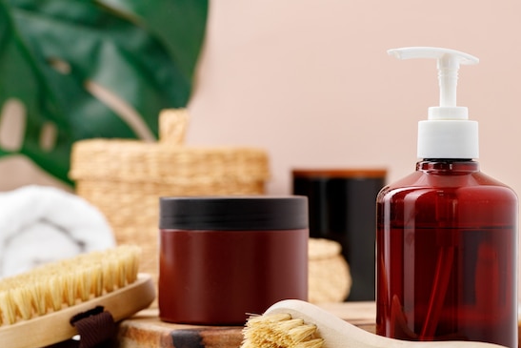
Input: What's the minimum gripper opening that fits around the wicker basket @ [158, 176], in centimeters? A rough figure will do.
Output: 15 centimeters
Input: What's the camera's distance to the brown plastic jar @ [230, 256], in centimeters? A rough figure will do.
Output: 76 centimeters
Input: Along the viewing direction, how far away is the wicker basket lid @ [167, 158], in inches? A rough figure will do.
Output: 48 inches
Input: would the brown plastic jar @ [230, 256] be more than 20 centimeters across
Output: no
